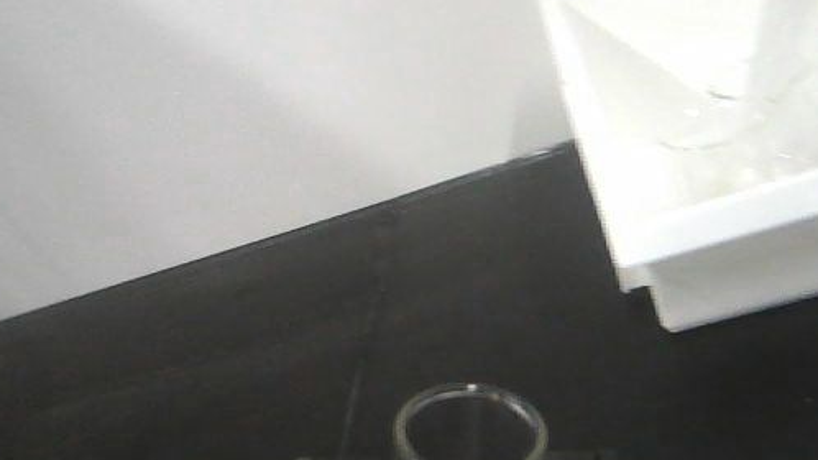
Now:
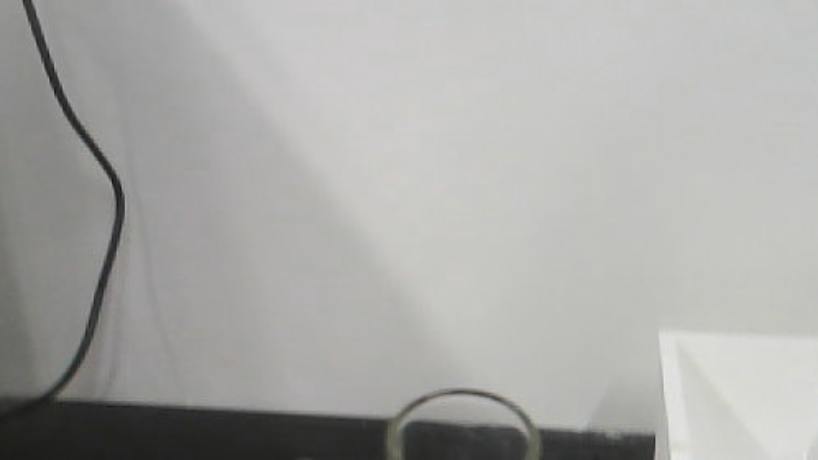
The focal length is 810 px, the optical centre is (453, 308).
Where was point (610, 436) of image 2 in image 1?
[535, 155]
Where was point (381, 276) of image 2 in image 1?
[218, 64]
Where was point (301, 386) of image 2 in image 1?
[190, 227]
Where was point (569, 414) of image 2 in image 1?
[486, 147]
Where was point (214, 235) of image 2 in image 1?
[12, 87]
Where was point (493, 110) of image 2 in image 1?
out of view
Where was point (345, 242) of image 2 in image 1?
[160, 37]
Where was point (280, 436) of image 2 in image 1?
[187, 286]
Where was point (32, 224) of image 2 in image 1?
out of view
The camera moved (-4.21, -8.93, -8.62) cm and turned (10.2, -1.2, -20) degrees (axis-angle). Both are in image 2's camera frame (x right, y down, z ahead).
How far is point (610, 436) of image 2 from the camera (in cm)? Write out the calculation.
Match in image 1: (535, 155)
Lens distortion: small
Without the rotation = (535, 155) rotated by (-10.2, 1.2, 20) degrees = (573, 337)
Shift in y = 337 - 436 = -99 px
Pixels from centre = 337 - 308 = 29 px
Depth = (focal length * move down - pixels from centre * move ahead) / shift = (810 * (-8.93) - 29 * (-8.62)) / (-99) = (-7233.3 - (-249.98)) / (-99) = -6983.32 / (-99) = 70.5 cm
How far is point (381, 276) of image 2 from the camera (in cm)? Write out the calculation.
Match in image 1: (218, 64)
Lens distortion: small
Without the rotation = (218, 64) rotated by (-10.2, 1.2, 20) degrees = (314, 154)
Shift in y = 154 - 276 = -122 px
Pixels from centre = 154 - 308 = -154 px
Depth = (focal length * move down - pixels from centre * move ahead) / shift = (810 * (-8.93) - (-154) * (-8.62)) / (-122) = (-7233.3 - 1327.48) / (-122) = -8560.78 / (-122) = 70.2 cm
